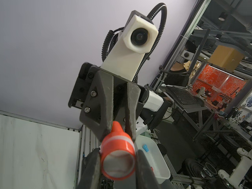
need to line up on the stamp cap at <118, 150>, how much each way 0.1cm to the left, 1.5cm up
What's the distance to the stamp cap at <118, 150> from the camera position? 8.3cm
